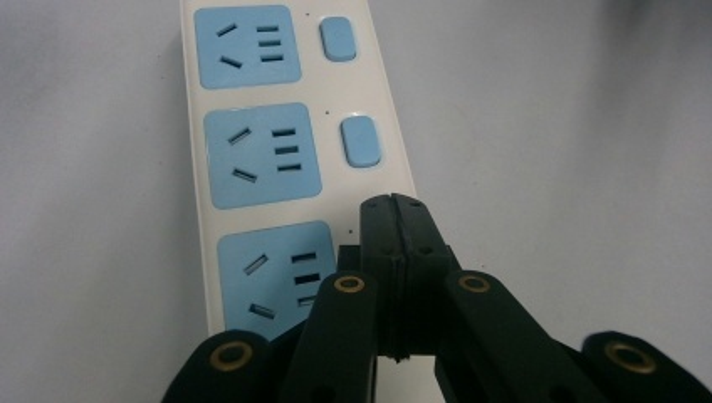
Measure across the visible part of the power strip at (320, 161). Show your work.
Physical size: about 7.0 cm
Opposite edges: (193, 172), (404, 155)
Size in pixels = sqrt((404 - 193)^2 + (172 - 155)^2) = 212 px
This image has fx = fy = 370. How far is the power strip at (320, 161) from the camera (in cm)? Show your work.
Distance = focal length * physical size / size in pixels = 370 * 7.0 / 212 = 12.2 cm
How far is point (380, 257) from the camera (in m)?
0.08
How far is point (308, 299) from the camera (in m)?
0.11
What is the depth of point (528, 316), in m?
0.06
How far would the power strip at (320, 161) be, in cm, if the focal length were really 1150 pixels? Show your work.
Distance = focal length * physical size / size in pixels = 1150 * 7.0 / 212 = 38.0 cm
